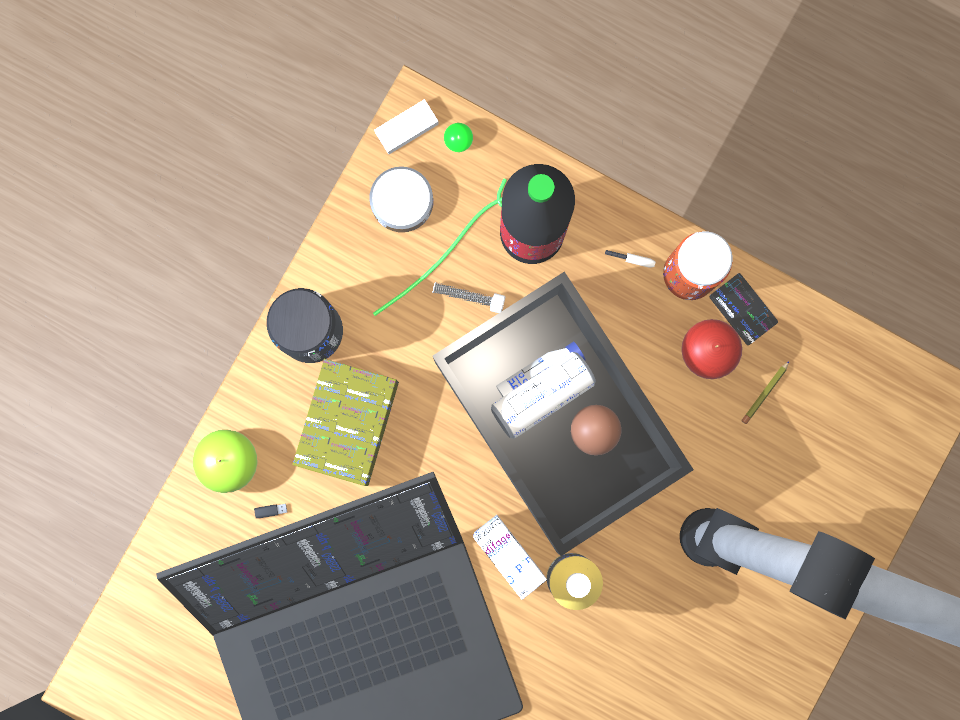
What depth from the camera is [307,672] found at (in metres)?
1.961

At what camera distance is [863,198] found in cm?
281.1

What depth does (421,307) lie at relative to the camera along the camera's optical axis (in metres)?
2.012

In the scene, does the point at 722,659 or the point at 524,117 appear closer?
the point at 722,659

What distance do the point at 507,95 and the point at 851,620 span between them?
1.281 metres

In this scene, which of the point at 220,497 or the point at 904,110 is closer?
the point at 220,497

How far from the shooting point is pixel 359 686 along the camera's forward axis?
195.8 cm

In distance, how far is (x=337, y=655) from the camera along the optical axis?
77.24 inches

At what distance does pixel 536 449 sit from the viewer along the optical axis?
1.993 meters

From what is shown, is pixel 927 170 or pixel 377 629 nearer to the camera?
pixel 377 629

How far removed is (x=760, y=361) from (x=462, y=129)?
508mm

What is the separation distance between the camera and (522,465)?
199.2 cm

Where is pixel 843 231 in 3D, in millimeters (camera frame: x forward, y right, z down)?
(2806, 686, -243)

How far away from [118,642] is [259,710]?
21.0cm

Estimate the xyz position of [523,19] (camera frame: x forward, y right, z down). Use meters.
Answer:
(2.840, 0.083, -0.650)

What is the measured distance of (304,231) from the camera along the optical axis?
280.7 centimetres

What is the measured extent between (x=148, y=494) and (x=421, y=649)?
978mm
